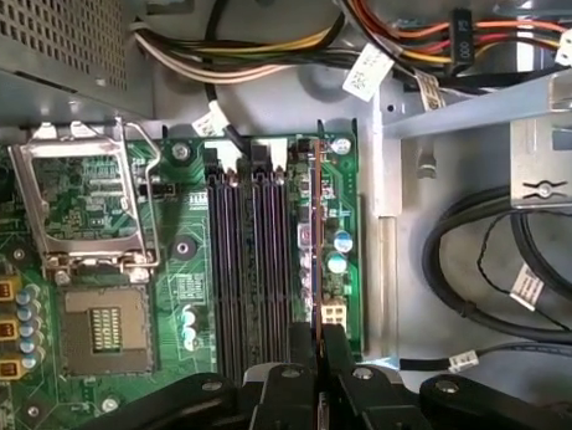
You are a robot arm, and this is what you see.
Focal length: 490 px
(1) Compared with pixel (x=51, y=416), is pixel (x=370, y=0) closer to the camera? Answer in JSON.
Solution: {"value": true}
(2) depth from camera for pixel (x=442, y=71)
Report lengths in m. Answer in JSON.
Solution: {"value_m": 0.200}
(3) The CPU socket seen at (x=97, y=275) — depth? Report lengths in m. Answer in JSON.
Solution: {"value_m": 0.223}
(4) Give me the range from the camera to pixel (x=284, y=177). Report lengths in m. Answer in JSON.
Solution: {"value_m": 0.218}
